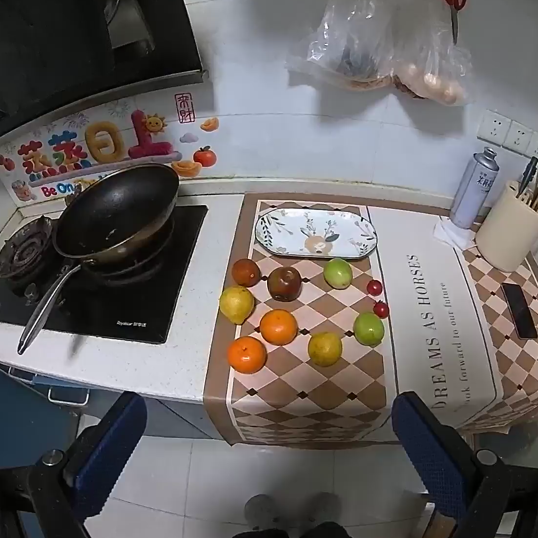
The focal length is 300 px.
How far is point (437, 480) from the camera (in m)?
0.071
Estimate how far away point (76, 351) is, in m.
0.535
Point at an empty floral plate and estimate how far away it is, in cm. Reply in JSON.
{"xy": [316, 233], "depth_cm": 67.5}
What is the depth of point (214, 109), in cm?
58.8
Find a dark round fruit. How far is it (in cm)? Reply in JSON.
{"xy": [246, 272], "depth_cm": 57.1}
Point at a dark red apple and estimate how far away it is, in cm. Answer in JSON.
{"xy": [284, 283], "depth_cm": 54.4}
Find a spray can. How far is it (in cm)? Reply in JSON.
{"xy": [473, 189], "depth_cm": 59.5}
